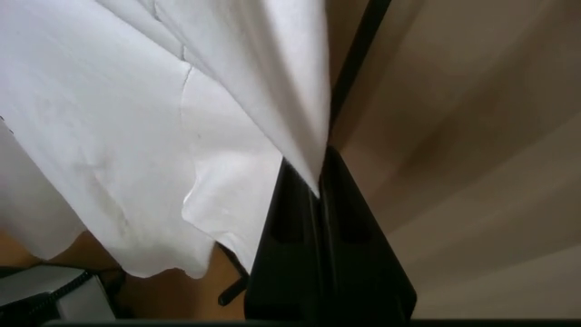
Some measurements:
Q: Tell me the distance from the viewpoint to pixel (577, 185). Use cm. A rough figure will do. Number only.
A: 43
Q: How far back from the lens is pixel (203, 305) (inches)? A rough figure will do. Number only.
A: 40
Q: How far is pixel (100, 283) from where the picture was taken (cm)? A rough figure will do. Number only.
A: 75
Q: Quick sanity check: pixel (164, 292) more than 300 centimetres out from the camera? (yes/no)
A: no
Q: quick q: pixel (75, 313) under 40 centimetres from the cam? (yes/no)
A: no
